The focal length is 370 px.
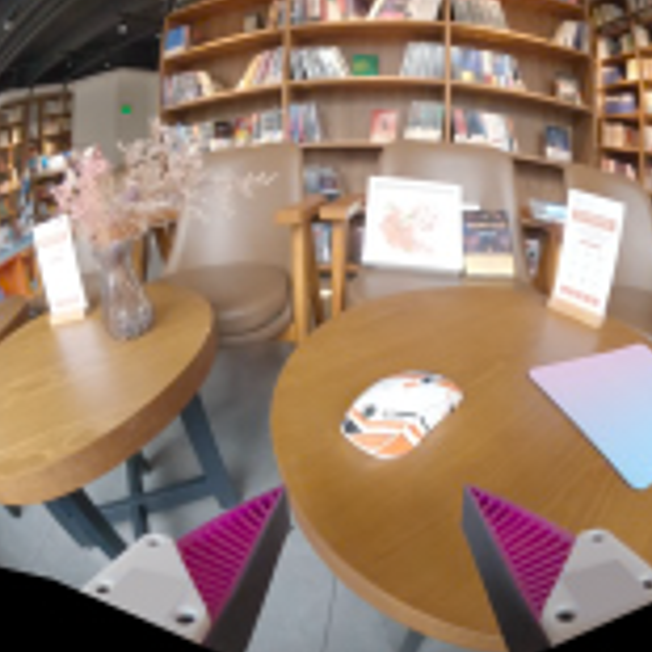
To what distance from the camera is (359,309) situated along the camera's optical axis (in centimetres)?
57.0

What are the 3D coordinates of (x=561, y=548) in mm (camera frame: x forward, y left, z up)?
(80, -70, -69)

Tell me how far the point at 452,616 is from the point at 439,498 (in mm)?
102

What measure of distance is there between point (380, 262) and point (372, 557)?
895 mm

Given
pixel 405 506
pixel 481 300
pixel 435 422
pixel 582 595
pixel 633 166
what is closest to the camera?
pixel 582 595

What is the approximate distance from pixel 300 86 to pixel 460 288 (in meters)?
1.734

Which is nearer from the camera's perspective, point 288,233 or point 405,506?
point 405,506

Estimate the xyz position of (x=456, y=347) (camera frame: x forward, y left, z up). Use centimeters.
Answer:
(45.7, -16.8, -2.6)

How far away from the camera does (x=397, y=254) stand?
1.033 m

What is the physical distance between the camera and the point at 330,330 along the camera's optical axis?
20.15 inches

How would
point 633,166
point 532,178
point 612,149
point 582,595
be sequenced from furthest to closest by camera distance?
point 612,149 → point 633,166 → point 532,178 → point 582,595

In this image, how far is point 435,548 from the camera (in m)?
0.214

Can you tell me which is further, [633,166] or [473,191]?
[633,166]

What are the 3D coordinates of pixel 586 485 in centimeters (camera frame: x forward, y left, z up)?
(23.5, -22.0, -13.6)

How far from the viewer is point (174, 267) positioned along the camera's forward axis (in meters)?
1.219

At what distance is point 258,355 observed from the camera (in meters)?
1.495

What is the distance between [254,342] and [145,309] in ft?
1.242

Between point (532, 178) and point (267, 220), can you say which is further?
point (532, 178)

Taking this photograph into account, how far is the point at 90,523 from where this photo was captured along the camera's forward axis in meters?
0.398

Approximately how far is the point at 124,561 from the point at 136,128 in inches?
257.11

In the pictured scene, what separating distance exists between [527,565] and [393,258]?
3.279 ft

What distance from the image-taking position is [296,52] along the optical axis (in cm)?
159.3

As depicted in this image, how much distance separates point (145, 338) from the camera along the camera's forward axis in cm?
51.6
